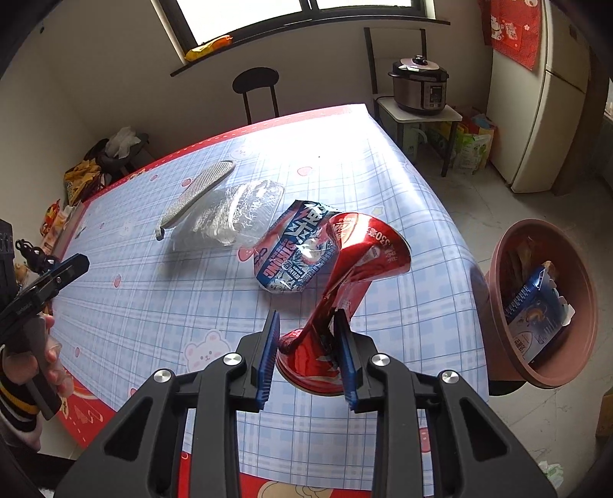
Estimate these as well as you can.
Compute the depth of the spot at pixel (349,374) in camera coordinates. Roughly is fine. About 7 centimeters from the camera.
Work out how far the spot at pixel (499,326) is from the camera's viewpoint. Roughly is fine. It's about 20 centimeters away.
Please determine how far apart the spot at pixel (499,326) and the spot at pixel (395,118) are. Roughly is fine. Somewhere around 104 centimeters.
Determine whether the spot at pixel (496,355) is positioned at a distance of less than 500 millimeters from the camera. Yes.
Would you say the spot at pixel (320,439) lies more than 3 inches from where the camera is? Yes.
